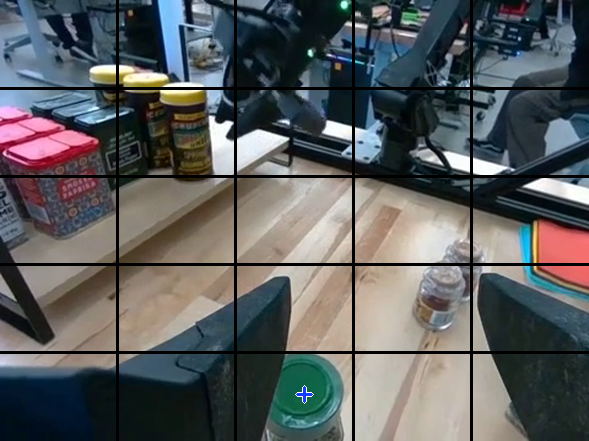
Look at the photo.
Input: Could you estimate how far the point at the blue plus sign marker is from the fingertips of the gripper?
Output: 0.121 m
